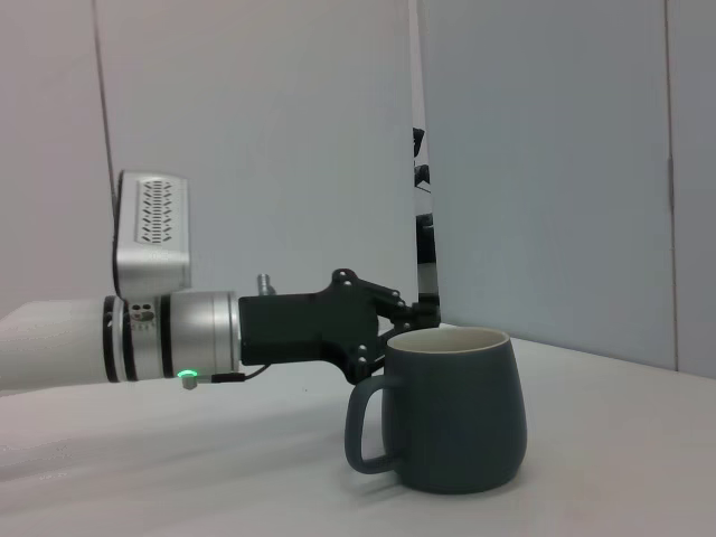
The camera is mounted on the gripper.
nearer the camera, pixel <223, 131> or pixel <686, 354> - pixel <686, 354>
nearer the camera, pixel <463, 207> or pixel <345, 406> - pixel <345, 406>
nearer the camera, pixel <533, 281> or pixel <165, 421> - pixel <165, 421>
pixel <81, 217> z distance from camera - 749 millimetres
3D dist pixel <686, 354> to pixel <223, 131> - 556 millimetres
